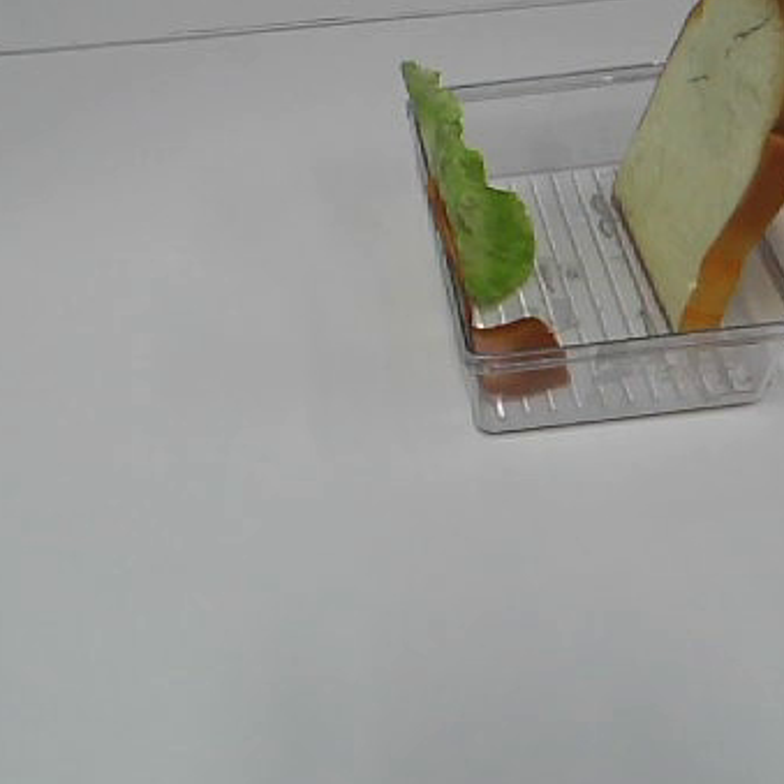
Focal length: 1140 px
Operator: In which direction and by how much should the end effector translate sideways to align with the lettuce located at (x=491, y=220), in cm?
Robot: I'd say 5.1 cm right.
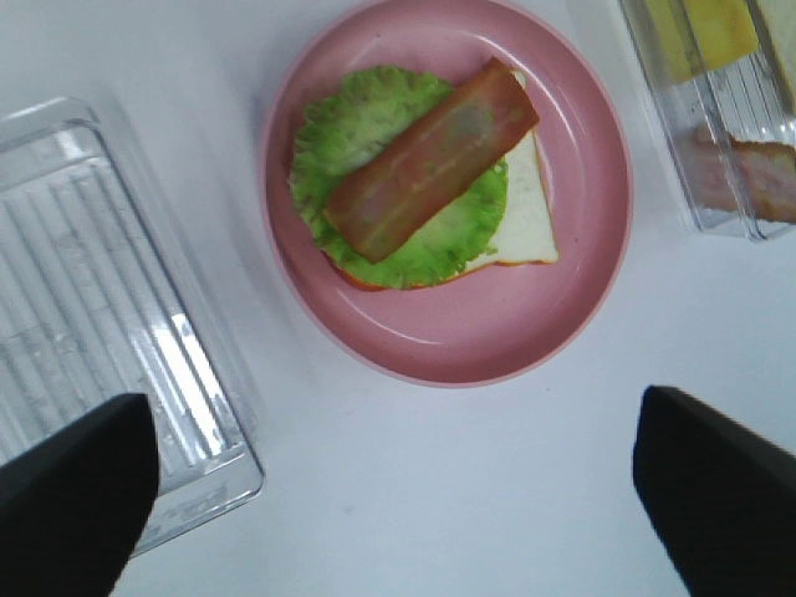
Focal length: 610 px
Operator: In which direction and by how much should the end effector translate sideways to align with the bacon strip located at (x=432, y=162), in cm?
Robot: I'd say 2.2 cm right.
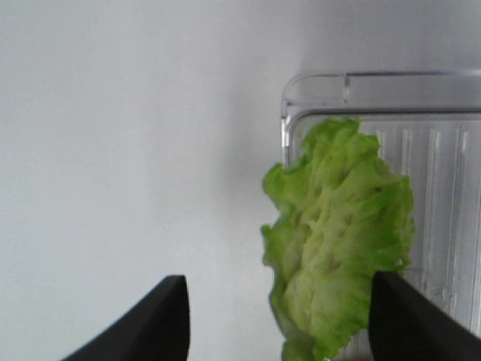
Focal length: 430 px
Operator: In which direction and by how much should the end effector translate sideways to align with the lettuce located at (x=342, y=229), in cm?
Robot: I'd say 2.7 cm right.
